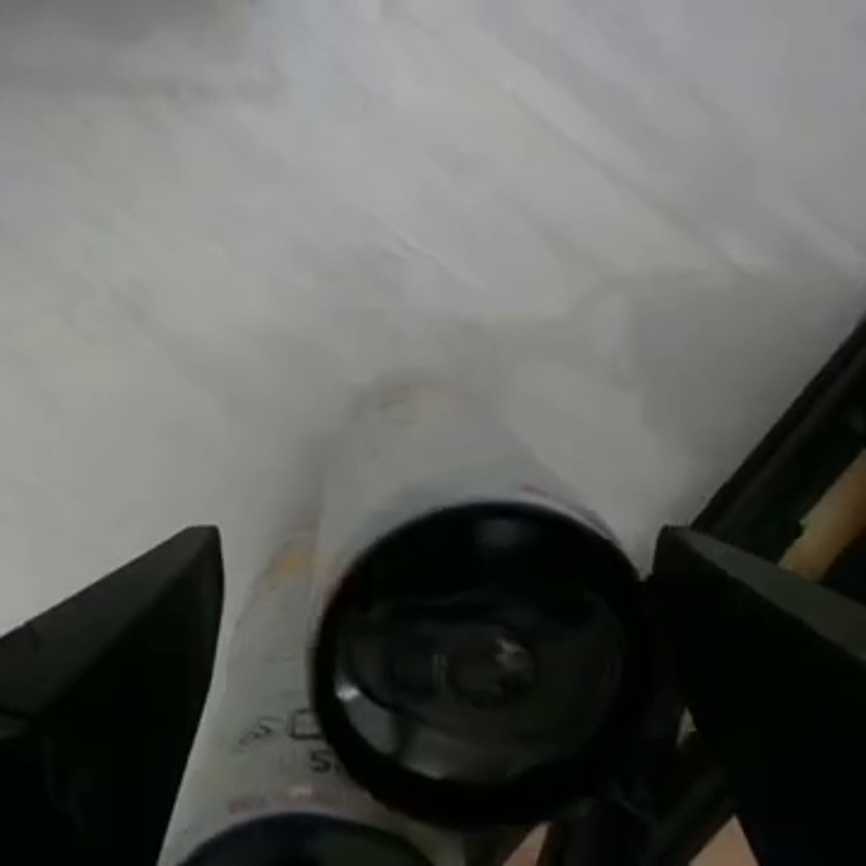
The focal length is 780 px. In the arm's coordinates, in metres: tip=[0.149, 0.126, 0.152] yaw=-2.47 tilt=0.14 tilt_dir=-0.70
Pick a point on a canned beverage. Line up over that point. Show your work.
Canned beverage: pixel (479, 645)
Where the gripper would land: (450, 544)
Offset right in the picture ≈ 0.005 m
Offset up in the picture ≈ -0.016 m
Picture right, in the arm's axes = (cos(yaw), sin(yaw)) = (cos(-2.47), sin(-2.47)) = (-0.783, -0.622)
Picture up, in the arm's axes = (-sin(yaw), cos(yaw)) = (0.622, -0.783)
Move = offset right · picture right + offset up · picture up = 0.005 · (-0.783, -0.622) + (-0.016) · (0.622, -0.783) = (-0.014, 0.009) m
New position = tip + move = (0.149, 0.126) + (-0.014, 0.009) = (0.135, 0.135) m
Length of the move = √((-0.014)² + 0.009²) = 0.017 m
Lined up already (within 0.02 m)? 0.017 < 0.02, so yes
